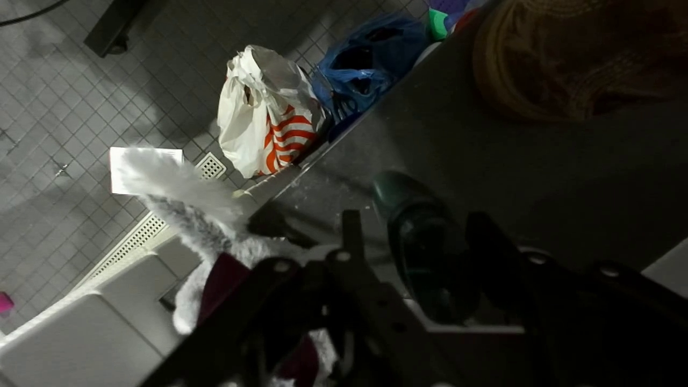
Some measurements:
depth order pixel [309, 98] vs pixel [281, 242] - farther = pixel [309, 98]
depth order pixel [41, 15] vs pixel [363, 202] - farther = pixel [41, 15]
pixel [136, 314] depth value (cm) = 25.4
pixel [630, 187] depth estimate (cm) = 25.9
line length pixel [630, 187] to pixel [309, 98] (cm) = 86.1
